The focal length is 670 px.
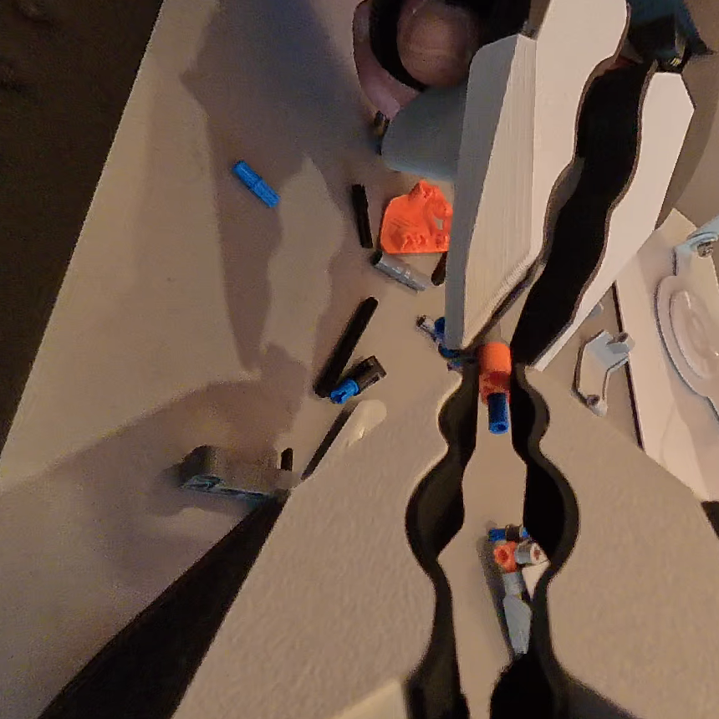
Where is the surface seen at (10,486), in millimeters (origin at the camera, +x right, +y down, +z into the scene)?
(-73, 30, 165)

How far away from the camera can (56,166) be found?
181 millimetres

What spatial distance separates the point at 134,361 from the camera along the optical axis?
0.193 m

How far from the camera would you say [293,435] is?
0.703ft

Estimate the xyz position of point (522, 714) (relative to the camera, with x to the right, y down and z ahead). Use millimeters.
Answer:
(58, 125, 216)

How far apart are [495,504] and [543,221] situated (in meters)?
0.143

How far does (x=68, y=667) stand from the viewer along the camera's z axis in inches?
6.18

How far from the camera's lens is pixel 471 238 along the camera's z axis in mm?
146

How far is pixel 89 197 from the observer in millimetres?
193

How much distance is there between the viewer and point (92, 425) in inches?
7.12

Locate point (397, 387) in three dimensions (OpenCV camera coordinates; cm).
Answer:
(1.7, 1.2, 24.9)

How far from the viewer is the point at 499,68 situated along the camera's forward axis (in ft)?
0.477

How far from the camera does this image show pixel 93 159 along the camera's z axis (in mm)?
193
